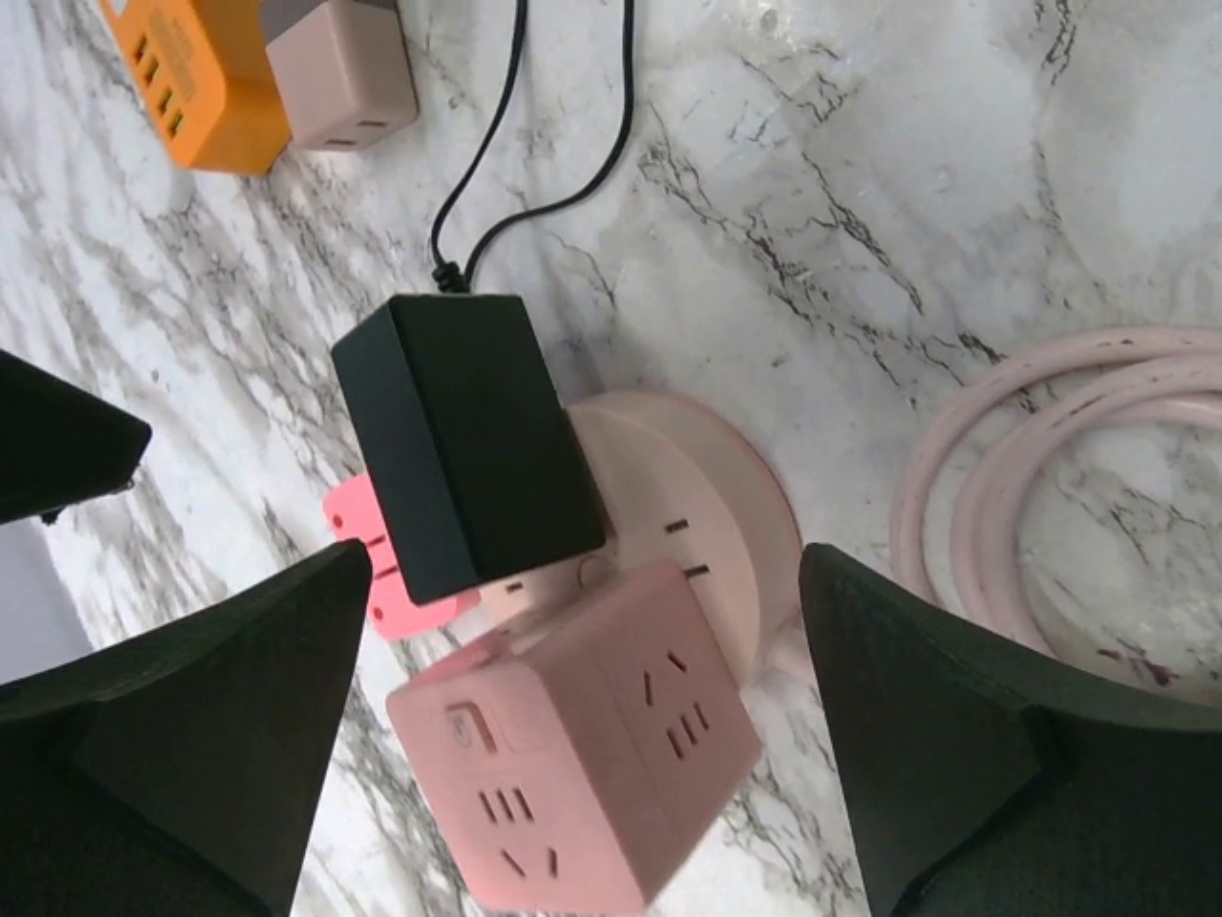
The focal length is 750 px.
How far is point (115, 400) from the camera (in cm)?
43.4
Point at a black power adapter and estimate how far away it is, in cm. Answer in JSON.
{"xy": [468, 446], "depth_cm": 17.6}
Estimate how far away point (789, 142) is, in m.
0.182
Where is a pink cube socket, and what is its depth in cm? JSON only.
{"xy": [575, 734], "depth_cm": 15.2}
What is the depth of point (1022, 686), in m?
0.077
